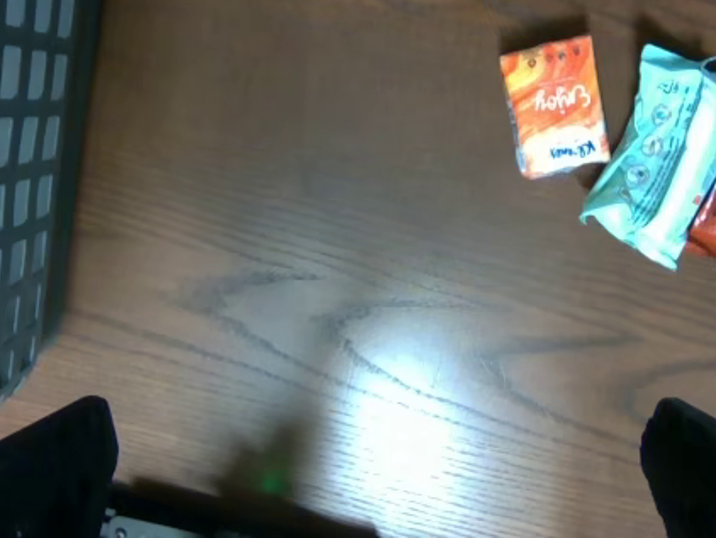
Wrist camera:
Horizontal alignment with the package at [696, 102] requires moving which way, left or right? right
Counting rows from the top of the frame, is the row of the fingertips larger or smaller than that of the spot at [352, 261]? larger
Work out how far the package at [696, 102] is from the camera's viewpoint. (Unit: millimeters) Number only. 320
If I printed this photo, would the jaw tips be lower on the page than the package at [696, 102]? yes
